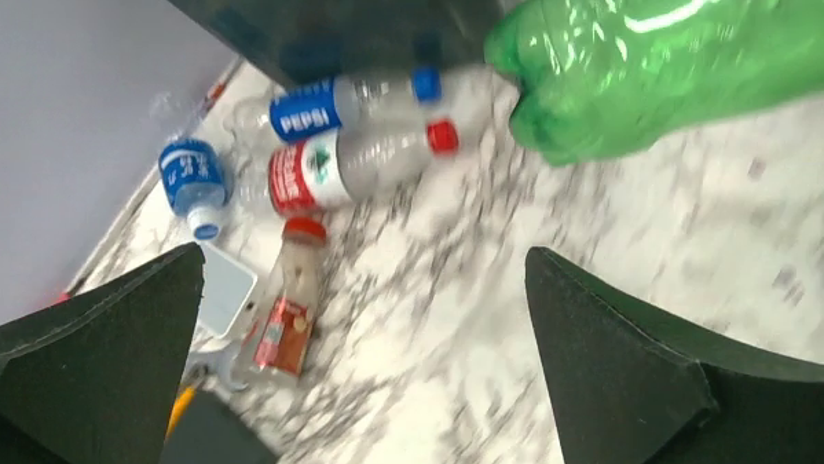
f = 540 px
Q1. if the gripper shifts left, is it moving away from the green plastic bottle seen at <700, 26>? Write 1 for yes and 0 for no.
A1. 1

Q2. Does sliding the green plastic bottle seen at <700, 26> across to the small crushed bottle seen at <275, 346> bring it closer to the camera or take it farther from the camera?
A2. farther

Q3. To bring the green plastic bottle seen at <700, 26> to the small crushed bottle seen at <275, 346>, should the robot move it toward the left or the right side of the image?
A3. left

